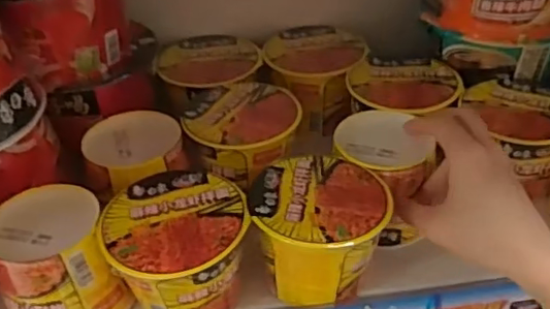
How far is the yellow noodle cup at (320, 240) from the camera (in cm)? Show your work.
Opposite edges: (320, 156), (320, 307)
True span: about 11.0 cm
Span in the image = 307 - 156 = 151 px
Focal length: about 600 px
Depth = focal length * true span / span in the image = 600 * 11.0 / 151 = 43.7 cm
